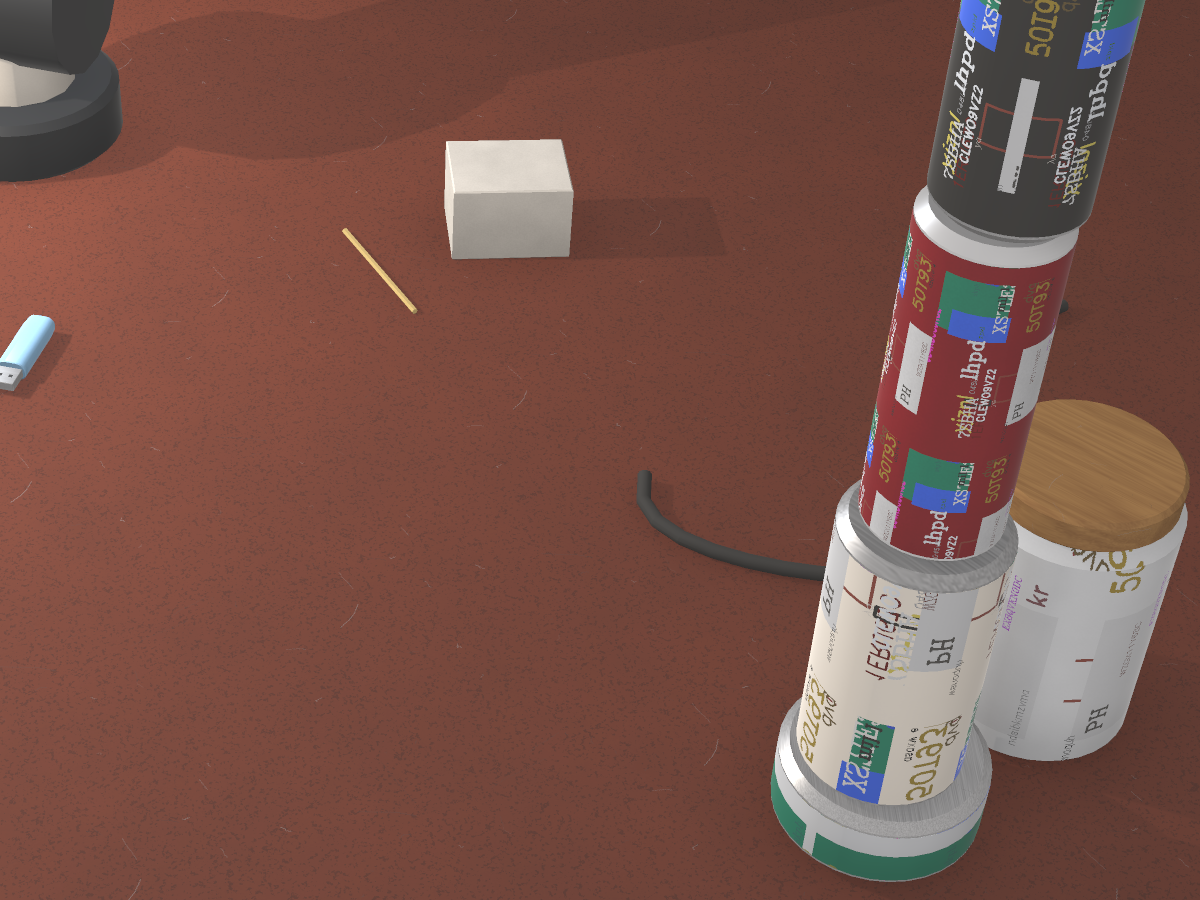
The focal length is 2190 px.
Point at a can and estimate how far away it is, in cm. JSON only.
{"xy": [897, 663], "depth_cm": 78.9}
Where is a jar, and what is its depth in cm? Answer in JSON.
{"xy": [1082, 579], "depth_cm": 84.0}
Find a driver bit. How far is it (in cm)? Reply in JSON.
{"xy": [380, 271], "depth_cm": 114.2}
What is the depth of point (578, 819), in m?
0.873
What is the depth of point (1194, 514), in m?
1.041
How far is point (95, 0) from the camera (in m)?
1.177
